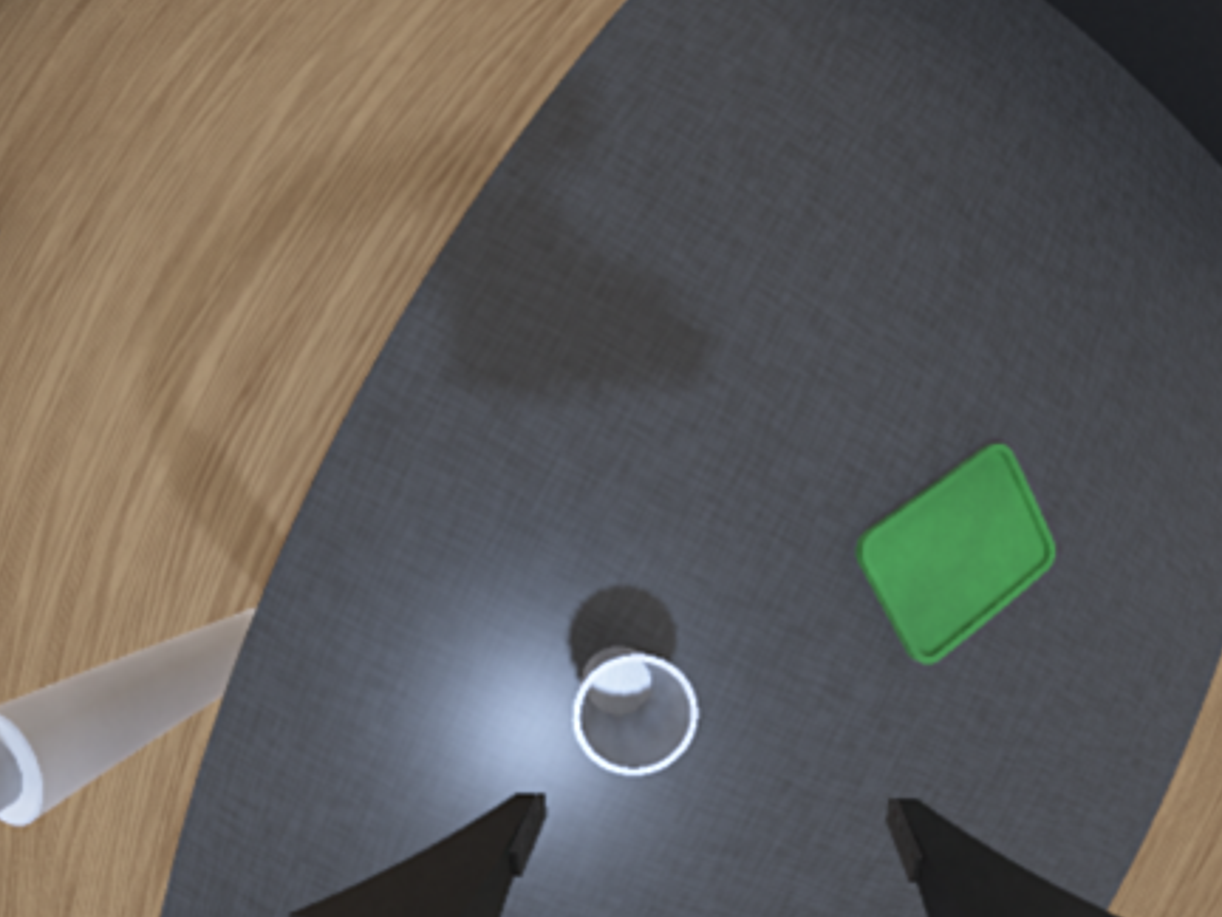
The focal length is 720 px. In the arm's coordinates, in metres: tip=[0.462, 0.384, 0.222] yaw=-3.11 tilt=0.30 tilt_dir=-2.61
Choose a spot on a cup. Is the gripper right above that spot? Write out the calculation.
Cup: at (632, 711)
Where the gripper would land: (591, 612)
Offset right in the image ≈ 0.025 m
Offset up in the image ≈ -0.066 m
Image right, in the arm's axes = (cos(yaw), sin(yaw)) = (cos(-3.11), sin(-3.11)) = (-1.000, -0.032)
Image up, in the arm's axes = (-sin(yaw), cos(yaw)) = (0.032, -1.000)
Move = offset right × image right + offset up × image up = 0.025 × (-1.000, -0.032) + (-0.066) × (0.032, -1.000) = (-0.027, 0.065) m
Target = tip + move = (0.462, 0.384) + (-0.027, 0.065) = (0.435, 0.449) m
Length of the move = √((-0.027)² + 0.065²) = 0.070 m
Lined up (within 0.02 m)? 0.070 ≥ 0.02, so no
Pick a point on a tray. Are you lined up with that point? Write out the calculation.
Tray: at (957, 553)
Where the gripper would land: (591, 612)
Offset right in the image ≈ 0.268 m
Offset up in the image ≈ 0.036 m
Image right, in the arm's axes = (cos(yaw), sin(yaw)) = (cos(-3.11), sin(-3.11)) = (-1.000, -0.032)
Image up, in the arm's axes = (-sin(yaw), cos(yaw)) = (0.032, -1.000)
Move = offset right × image right + offset up × image up = 0.268 × (-1.000, -0.032) + 0.036 × (0.032, -1.000) = (-0.267, -0.045) m
Target = tip + move = (0.462, 0.384) + (-0.267, -0.045) = (0.195, 0.339) m
Length of the move = √((-0.267)² + (-0.045)²) = 0.271 m
Lined up (within 0.02 m)? 0.271 ≥ 0.02, so no
